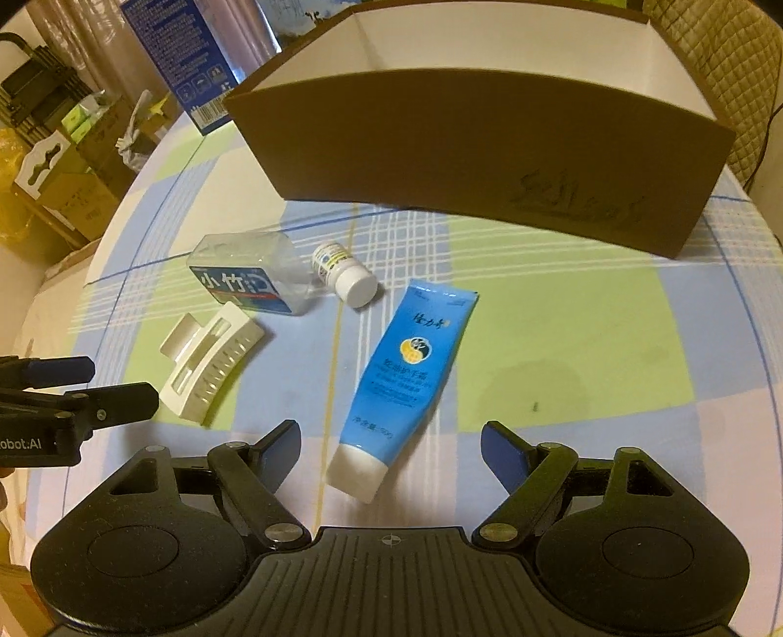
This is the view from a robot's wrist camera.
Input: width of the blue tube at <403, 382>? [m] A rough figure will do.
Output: It's about 0.04 m across.
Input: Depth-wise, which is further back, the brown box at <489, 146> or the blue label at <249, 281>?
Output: The blue label is the more distant one.
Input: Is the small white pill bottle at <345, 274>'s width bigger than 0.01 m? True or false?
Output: true
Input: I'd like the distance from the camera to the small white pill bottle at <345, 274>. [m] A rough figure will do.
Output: Somewhere near 0.23 m.
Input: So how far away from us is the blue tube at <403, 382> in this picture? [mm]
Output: The depth is 200 mm.
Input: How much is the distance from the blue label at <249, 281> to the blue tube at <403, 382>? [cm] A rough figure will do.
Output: Around 12 cm.
